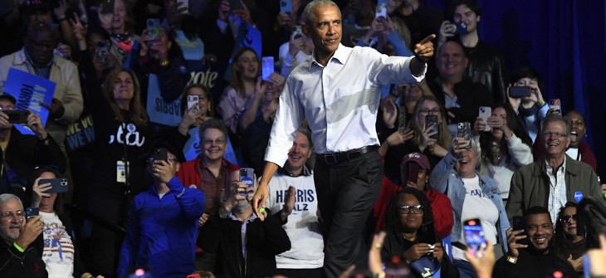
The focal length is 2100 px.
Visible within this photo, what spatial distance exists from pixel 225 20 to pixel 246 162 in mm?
2735

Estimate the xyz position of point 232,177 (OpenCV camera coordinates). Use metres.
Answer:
(-0.48, 0.26, 14.34)

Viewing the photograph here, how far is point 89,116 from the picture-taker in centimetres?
1745

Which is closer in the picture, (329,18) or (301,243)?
(329,18)

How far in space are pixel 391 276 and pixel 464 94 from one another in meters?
11.2

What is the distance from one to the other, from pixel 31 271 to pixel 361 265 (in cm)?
326

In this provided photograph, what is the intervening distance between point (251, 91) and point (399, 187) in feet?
8.73

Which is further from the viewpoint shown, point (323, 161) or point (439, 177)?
point (439, 177)

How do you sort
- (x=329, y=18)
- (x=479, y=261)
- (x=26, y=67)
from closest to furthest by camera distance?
(x=479, y=261) < (x=329, y=18) < (x=26, y=67)

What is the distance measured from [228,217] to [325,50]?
3.87 m

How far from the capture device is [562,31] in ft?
63.3

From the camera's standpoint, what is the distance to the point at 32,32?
1720 cm

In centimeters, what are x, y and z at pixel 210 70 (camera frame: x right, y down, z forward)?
(-82, -61, 1852)

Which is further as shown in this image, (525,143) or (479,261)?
(525,143)

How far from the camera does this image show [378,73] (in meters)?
10.4

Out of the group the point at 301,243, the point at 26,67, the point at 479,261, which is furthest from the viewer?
the point at 26,67

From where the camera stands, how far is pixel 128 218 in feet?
48.9

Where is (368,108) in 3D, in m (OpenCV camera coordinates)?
(0.33, -0.15, 10.52)

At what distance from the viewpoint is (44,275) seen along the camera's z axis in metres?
13.7

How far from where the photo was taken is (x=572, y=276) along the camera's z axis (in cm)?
1369

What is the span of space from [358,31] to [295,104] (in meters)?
7.57

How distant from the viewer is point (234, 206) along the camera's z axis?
1412 cm

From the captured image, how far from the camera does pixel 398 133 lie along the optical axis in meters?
16.1
